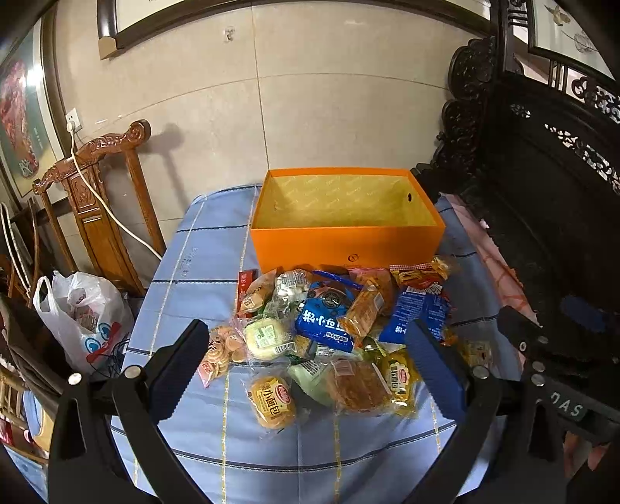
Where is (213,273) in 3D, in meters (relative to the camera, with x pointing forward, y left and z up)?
(0.473, 0.196, -0.035)

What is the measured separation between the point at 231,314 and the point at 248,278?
80 mm

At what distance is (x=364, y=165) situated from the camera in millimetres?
623

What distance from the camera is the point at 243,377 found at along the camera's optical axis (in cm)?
32.9

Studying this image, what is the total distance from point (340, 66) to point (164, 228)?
780 mm

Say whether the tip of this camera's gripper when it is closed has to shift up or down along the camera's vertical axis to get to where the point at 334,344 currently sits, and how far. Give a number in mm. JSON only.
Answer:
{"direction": "down", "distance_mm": 92}

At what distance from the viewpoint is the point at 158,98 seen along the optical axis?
44.6 cm

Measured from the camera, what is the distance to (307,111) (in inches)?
20.31

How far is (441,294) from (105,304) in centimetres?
86.5

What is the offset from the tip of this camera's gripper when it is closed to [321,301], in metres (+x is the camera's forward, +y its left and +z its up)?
(0.222, -0.021, -0.032)

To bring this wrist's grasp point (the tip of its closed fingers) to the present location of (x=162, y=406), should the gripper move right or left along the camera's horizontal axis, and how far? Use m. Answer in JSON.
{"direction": "left", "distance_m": 0.051}

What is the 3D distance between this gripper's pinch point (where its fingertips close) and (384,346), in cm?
21.6

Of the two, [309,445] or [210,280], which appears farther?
[210,280]

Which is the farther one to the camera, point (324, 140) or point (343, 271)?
point (324, 140)

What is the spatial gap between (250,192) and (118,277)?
569 mm

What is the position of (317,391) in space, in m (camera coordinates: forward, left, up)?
(0.293, -0.014, -0.187)

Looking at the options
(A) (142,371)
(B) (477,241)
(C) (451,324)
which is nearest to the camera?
(A) (142,371)

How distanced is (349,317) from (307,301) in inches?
2.82

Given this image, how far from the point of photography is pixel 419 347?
0.301 ft

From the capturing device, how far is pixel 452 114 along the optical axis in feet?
1.389

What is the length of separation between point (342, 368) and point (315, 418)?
9.4cm

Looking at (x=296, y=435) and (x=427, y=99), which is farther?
(x=427, y=99)

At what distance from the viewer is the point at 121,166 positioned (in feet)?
1.895

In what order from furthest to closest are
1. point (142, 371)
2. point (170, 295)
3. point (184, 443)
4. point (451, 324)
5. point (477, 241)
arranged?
1. point (477, 241)
2. point (170, 295)
3. point (451, 324)
4. point (184, 443)
5. point (142, 371)

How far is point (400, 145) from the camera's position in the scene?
0.572 meters

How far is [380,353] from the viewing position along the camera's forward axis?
30.2cm

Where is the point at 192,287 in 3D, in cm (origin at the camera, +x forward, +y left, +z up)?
(44.9, 23.7, -6.4)
